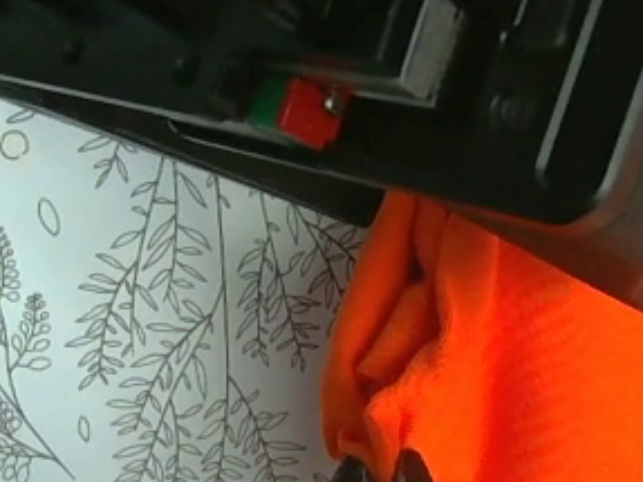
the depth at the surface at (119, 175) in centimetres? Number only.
19.7

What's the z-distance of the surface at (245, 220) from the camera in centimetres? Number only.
19.8

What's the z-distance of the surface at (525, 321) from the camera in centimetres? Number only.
17.1

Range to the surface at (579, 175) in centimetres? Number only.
7.7

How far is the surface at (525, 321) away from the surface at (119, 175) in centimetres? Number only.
9.2

